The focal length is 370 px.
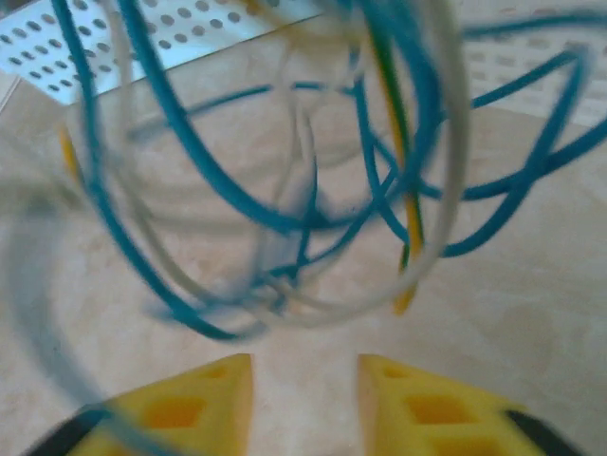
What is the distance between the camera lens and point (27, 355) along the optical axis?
0.237 meters

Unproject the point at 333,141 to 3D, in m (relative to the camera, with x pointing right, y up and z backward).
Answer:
(0.017, 0.051, -0.212)

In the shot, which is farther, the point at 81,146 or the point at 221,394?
the point at 81,146

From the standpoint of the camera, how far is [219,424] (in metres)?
0.060

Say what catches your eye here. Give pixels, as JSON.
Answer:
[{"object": "cables", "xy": [276, 221]}]

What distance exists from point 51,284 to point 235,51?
212 mm

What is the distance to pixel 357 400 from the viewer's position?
0.509ft

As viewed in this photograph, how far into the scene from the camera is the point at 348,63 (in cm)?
23.1

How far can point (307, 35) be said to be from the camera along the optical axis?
0.837 feet

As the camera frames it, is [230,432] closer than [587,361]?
Yes

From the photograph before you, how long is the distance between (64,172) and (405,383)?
32.5 cm

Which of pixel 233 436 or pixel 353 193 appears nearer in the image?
pixel 233 436

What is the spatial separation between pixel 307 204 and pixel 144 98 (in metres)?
0.188

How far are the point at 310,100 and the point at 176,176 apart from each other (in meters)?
0.101

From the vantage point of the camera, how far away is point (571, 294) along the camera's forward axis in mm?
141

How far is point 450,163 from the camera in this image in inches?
6.98

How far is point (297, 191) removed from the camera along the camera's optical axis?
0.681 feet

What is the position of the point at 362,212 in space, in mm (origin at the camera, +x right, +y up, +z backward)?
(30, 10, -188)
